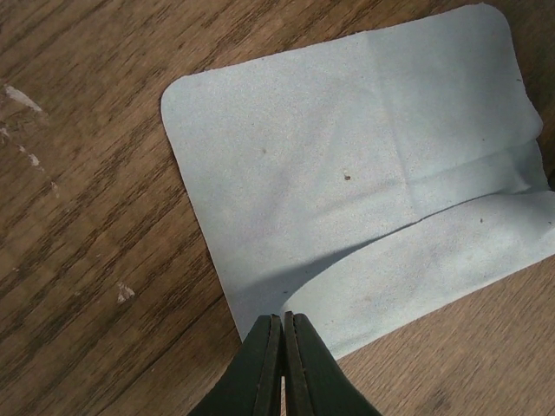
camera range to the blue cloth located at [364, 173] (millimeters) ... 120
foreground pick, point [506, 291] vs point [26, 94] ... point [26, 94]
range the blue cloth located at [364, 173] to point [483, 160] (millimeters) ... 50
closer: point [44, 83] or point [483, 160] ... point [44, 83]
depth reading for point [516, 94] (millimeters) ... 133
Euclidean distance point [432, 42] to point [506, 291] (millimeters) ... 102
